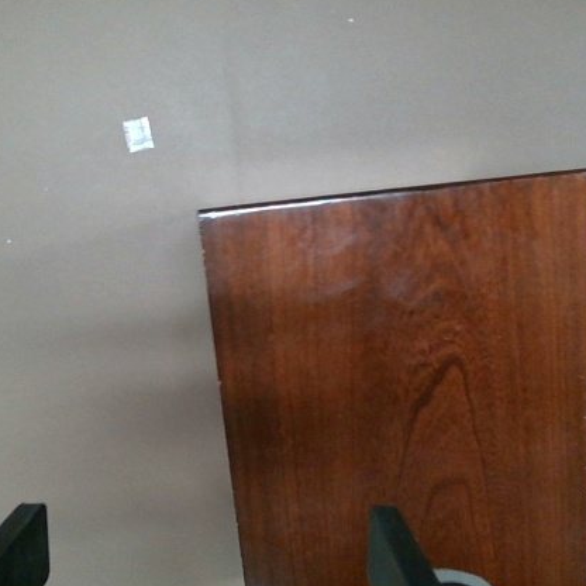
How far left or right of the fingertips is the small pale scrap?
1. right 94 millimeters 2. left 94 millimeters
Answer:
2. left 94 millimeters
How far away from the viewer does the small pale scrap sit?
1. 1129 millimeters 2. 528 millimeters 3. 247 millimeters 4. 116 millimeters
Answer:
2. 528 millimeters
